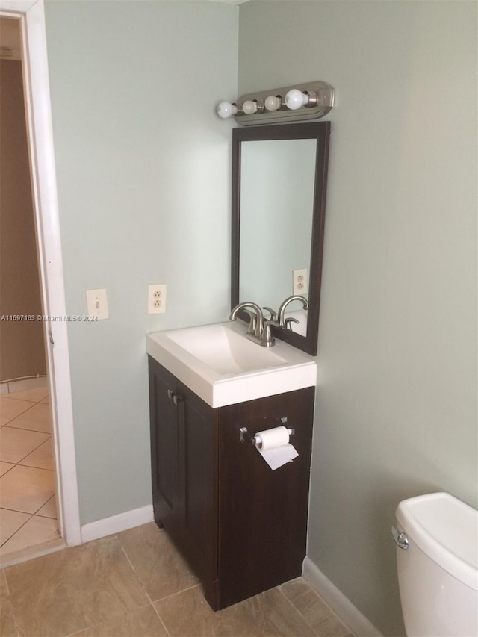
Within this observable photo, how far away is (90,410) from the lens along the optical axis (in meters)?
2.25

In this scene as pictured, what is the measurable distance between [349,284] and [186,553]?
1.30 metres

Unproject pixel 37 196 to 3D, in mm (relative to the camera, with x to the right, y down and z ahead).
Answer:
(-740, -450, 1957)

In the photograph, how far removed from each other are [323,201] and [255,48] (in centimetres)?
74

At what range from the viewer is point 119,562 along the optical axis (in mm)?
2232

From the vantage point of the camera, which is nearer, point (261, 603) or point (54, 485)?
point (261, 603)

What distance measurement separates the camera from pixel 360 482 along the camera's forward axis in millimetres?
1787

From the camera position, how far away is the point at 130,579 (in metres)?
2.14

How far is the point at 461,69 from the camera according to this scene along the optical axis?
1273mm

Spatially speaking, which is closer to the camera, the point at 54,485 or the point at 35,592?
the point at 35,592

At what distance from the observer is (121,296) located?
2182mm

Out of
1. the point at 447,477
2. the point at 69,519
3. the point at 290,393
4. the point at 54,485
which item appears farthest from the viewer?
the point at 54,485

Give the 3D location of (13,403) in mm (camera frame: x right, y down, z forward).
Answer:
(-1525, 575, 3592)

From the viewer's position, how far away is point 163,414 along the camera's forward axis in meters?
2.23

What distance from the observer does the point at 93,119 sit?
6.47ft

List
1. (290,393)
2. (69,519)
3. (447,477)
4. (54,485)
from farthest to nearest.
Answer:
(54,485)
(69,519)
(290,393)
(447,477)

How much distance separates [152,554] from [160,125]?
1.78 metres

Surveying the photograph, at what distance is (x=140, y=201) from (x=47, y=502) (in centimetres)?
155

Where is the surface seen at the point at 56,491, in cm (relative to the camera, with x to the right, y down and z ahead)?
(-80, 75, 232)

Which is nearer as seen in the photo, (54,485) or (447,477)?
(447,477)

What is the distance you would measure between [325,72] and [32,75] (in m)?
0.99

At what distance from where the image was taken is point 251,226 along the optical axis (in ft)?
7.38

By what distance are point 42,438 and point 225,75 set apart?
7.44 ft
